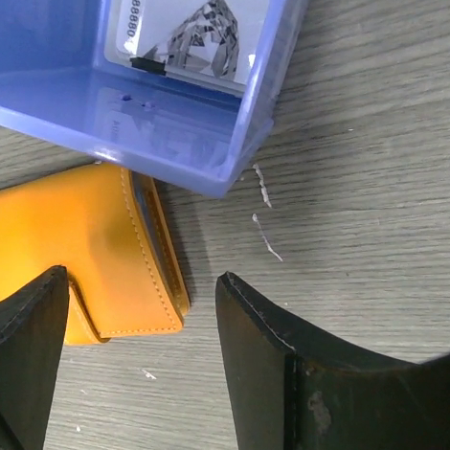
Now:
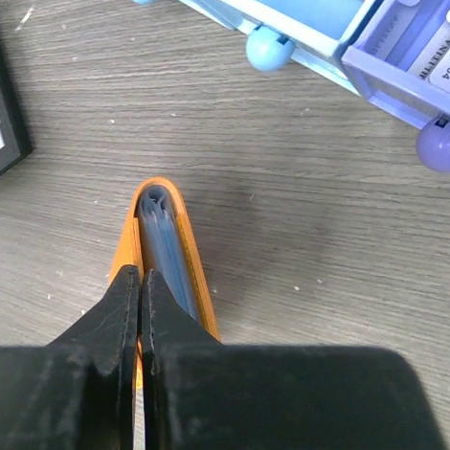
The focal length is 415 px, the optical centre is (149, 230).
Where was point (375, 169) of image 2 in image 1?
hidden
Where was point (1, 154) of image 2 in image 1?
out of view
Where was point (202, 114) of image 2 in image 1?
out of view
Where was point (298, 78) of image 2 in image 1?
hidden
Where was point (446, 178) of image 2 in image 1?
hidden
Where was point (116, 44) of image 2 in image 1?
out of view
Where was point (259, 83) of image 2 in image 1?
out of view
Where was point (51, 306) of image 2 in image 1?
out of view
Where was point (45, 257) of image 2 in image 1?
out of view
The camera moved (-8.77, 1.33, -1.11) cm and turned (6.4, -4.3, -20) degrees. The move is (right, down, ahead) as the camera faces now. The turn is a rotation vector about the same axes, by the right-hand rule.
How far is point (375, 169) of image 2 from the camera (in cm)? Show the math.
Same point in image 1: hidden, so can't triangulate
Depth by eye ≈ 18.2 cm
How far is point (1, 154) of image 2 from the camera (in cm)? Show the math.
Same point in image 1: out of view, so can't triangulate
Depth by eye ≈ 29.4 cm
